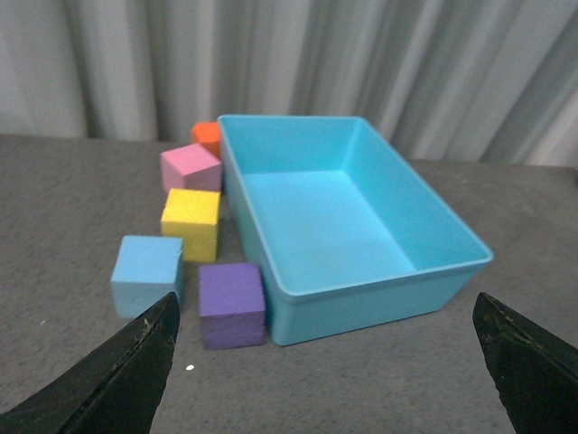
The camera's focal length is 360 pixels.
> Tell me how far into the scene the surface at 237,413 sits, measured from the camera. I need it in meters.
That's 0.310 meters.
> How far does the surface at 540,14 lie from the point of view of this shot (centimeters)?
60.2 centimeters, roughly.
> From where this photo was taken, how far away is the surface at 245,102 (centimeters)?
Looks like 67.8 centimeters.
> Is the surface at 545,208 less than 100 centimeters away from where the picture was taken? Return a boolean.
True
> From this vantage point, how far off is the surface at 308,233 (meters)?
0.501 meters.
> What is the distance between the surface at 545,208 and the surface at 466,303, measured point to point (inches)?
Close to 14.6 inches.
